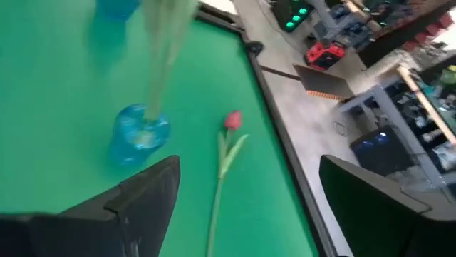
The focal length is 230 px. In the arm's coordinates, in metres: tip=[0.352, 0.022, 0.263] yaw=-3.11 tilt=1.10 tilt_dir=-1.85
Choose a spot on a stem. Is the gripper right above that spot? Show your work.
Stem: pixel (214, 220)
Where the gripper would land: (128, 250)
Gap right in the picture ≈ 0.125 m
Gap up in the picture ≈ 0.056 m
Picture right, in the arm's axes = (cos(yaw), sin(yaw)) = (cos(-3.11), sin(-3.11)) = (-1.000, -0.032)
Picture up, in the arm's axes = (-sin(yaw), cos(yaw)) = (0.032, -1.000)
Move = gap right × picture right + gap up × picture up = 0.125 × (-1.000, -0.032) + 0.056 × (0.032, -1.000) = (-0.123, -0.060) m
Target = tip + move = (0.352, 0.022) + (-0.123, -0.060) = (0.229, -0.038) m
Distance to move = √((-0.123)² + (-0.060)²) = 0.137 m
Lined up (within 0.02 m)? 0.137 ≥ 0.02, so no
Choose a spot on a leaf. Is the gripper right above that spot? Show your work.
Leaf: pixel (235, 150)
Where the gripper would land: (128, 250)
Gap right in the picture ≈ 0.154 m
Gap up in the picture ≈ 0.187 m
Picture right, in the arm's axes = (cos(yaw), sin(yaw)) = (cos(-3.11), sin(-3.11)) = (-1.000, -0.032)
Picture up, in the arm's axes = (-sin(yaw), cos(yaw)) = (0.032, -1.000)
Move = gap right × picture right + gap up × picture up = 0.154 × (-1.000, -0.032) + 0.187 × (0.032, -1.000) = (-0.148, -0.192) m
Target = tip + move = (0.352, 0.022) + (-0.148, -0.192) = (0.204, -0.170) m
Distance to move = √((-0.148)² + (-0.192)²) = 0.242 m
Lined up (within 0.02 m)? 0.242 ≥ 0.02, so no
